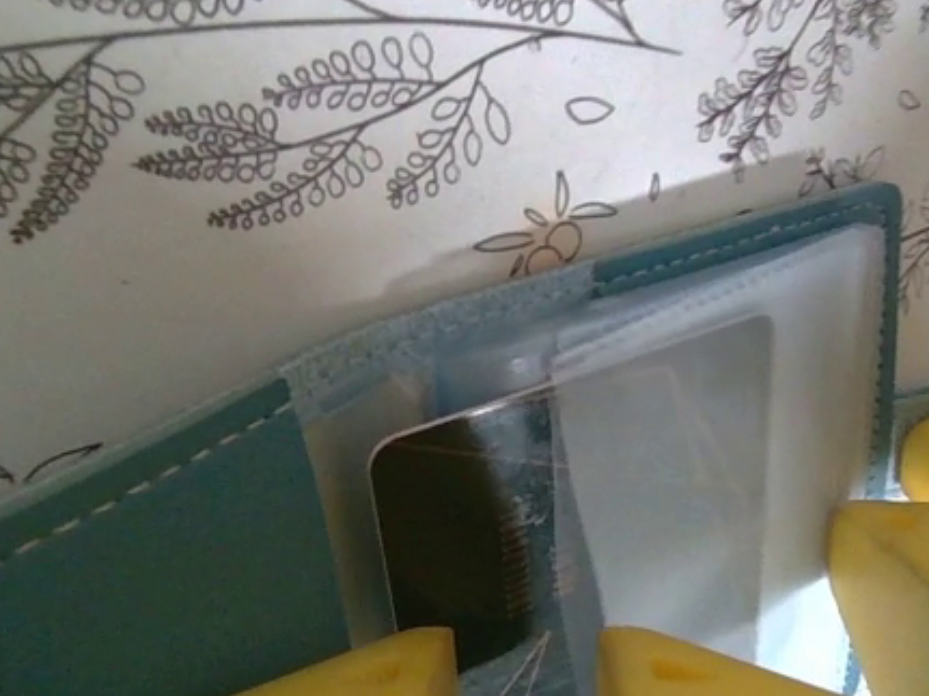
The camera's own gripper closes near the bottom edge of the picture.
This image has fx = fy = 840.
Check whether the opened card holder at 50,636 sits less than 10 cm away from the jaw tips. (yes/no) yes
